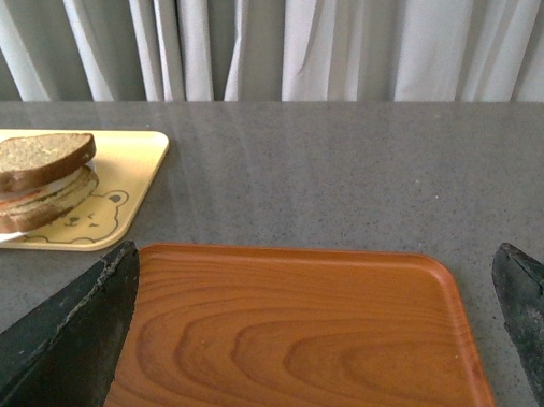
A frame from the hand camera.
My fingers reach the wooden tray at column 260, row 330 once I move 2.5 centimetres left, 22.7 centimetres down and 15.6 centimetres forward.
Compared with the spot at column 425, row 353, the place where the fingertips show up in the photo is higher.
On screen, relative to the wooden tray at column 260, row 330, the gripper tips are higher.
